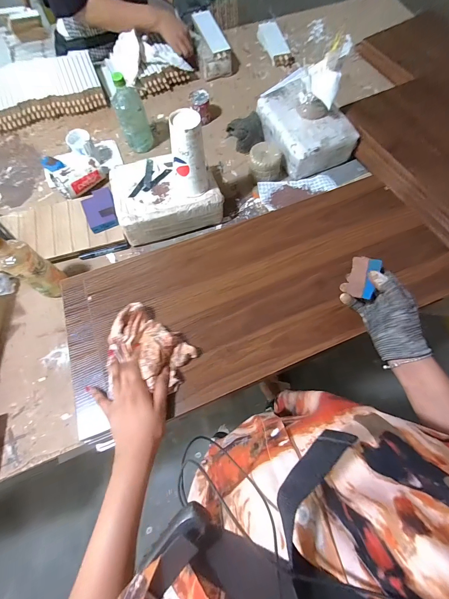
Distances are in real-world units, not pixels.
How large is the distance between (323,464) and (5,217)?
3.103ft

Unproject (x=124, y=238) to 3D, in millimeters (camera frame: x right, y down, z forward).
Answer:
(-271, -163, 741)

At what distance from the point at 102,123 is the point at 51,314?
0.736 m

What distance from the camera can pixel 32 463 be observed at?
1.758 ft

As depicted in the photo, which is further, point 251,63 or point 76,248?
point 251,63

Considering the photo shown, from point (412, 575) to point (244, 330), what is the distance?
1.216ft

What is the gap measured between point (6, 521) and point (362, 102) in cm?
226.3

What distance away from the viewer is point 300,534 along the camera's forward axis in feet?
0.596

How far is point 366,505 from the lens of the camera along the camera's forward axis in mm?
181

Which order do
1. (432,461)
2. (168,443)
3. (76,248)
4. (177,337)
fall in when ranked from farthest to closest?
(168,443)
(76,248)
(177,337)
(432,461)

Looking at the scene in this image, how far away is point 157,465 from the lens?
1.262m

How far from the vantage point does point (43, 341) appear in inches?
25.59

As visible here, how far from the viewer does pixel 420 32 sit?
111.6 cm

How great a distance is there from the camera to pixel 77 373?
0.492 metres

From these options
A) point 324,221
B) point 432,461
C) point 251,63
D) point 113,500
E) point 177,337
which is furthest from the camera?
point 251,63

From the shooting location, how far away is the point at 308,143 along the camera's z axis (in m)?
0.767

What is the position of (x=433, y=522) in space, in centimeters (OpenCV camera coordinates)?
(12.5, 13.4, 16.5)

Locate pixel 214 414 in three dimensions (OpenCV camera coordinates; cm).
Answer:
(-4.8, 56.7, 136.1)

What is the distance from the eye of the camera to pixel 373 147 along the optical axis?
791mm

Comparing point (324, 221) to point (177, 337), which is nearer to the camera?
point (177, 337)

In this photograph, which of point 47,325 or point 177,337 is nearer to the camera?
point 177,337

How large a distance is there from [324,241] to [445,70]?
114.7cm

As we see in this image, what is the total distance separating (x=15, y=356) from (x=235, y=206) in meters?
0.681
